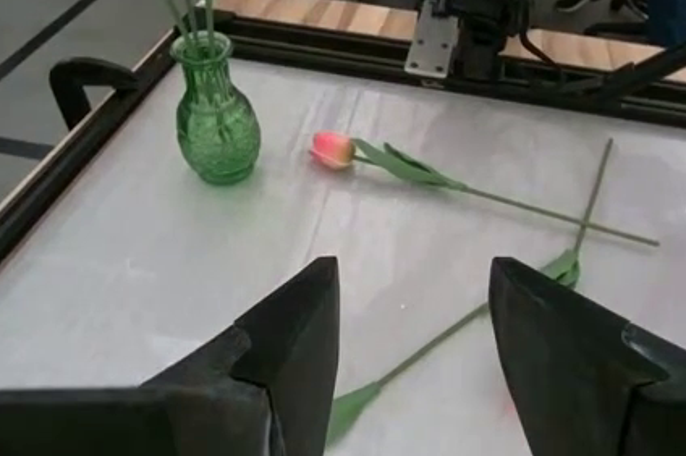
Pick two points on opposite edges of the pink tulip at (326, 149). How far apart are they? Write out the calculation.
True span ≈ 4.0 cm
Endpoints: (311, 148), (351, 153)
Span in the image = √((351 - 311)² + (153 - 148)²) = 40 px
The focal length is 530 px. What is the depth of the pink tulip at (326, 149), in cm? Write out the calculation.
Depth = focal length × true span / span in the image = 530 × 4.0 / 40 = 53.0 cm
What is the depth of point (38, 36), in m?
2.289
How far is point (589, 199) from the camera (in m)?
0.507
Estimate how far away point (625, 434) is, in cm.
6.0
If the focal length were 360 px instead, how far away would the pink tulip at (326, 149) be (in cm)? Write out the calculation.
Depth = focal length × true span / span in the image = 360 × 4.0 / 40 = 36.0 cm
